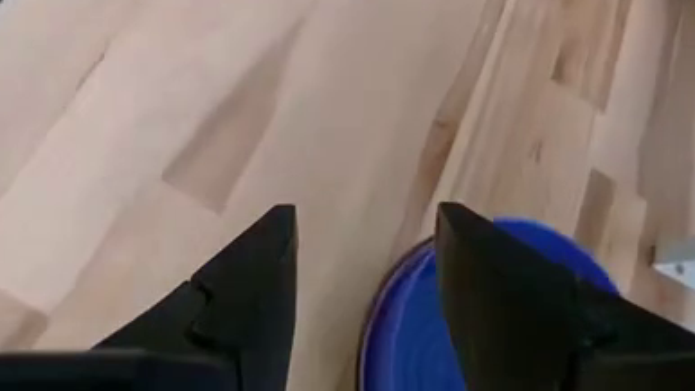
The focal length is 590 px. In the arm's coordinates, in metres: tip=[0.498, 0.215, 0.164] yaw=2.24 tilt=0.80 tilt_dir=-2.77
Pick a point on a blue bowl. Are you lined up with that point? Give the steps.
Blue bowl: at (411, 388)
Where the gripper would land if lowered straight down: (229, 307)
Offset right in the image ≈ 0.071 m
Offset up in the image ≈ -0.032 m
Image right, in the arm's axes = (cos(yaw), sin(yaw)) = (cos(2.24), sin(2.24)) = (-0.620, 0.784)
Image up, in the arm's axes = (-sin(yaw), cos(yaw)) = (-0.784, -0.620)
Move = offset right × image right + offset up × image up = 0.071 × (-0.620, 0.784) + (-0.032) × (-0.784, -0.620) = (-0.019, 0.076) m
Goal = tip + move = (0.498, 0.215) + (-0.019, 0.076) = (0.479, 0.291) m
Distance to move = √((-0.019)² + 0.076²) = 0.078 m
Lined up (within 0.02 m)? 0.078 ≥ 0.02, so no
